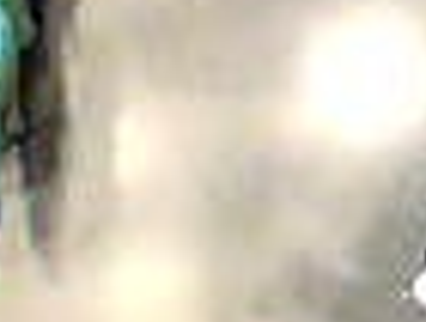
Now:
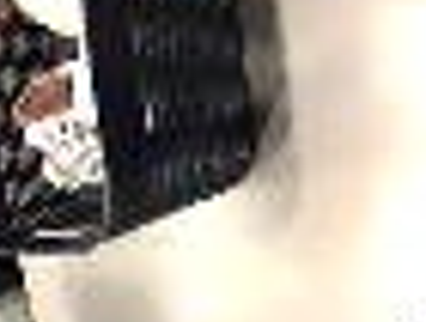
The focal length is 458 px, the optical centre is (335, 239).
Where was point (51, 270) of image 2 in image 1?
out of view
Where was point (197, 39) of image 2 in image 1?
out of view
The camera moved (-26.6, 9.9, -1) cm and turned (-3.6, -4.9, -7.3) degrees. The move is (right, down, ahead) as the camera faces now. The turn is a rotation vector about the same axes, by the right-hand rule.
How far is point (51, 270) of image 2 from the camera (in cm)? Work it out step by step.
Same point in image 1: out of view, so can't triangulate
Estimated depth: about 55.6 cm
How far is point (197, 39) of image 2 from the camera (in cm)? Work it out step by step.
Same point in image 1: out of view, so can't triangulate
Estimated depth: about 28.1 cm
